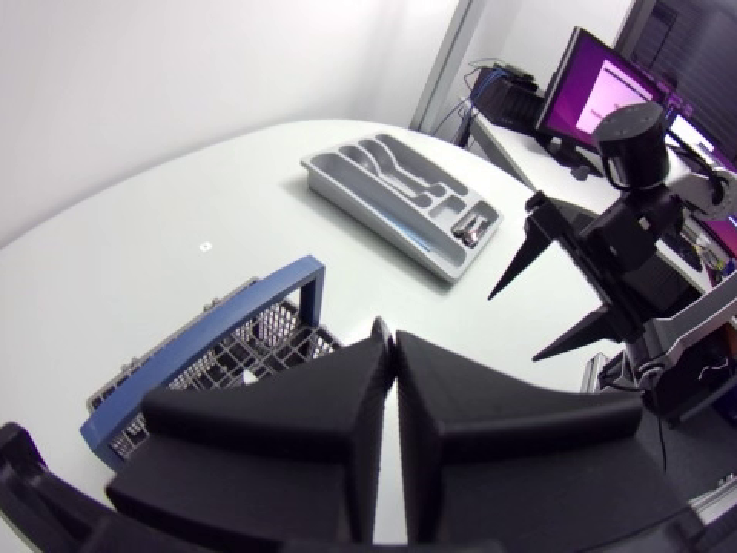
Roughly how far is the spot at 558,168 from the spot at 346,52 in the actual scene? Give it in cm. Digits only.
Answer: 91.8
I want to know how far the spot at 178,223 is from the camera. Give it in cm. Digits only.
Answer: 51.5
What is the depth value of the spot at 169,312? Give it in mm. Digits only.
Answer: 411
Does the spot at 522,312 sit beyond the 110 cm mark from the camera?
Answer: no
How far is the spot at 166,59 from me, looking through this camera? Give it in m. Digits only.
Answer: 0.463
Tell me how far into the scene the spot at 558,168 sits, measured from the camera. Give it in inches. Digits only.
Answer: 46.7
